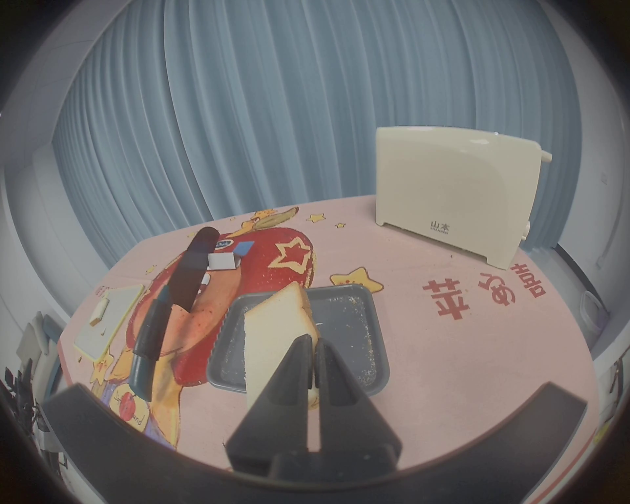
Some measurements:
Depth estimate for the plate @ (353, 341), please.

13.6 cm.

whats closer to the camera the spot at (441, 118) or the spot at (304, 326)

The spot at (304, 326).

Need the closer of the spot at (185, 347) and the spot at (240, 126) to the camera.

The spot at (185, 347).

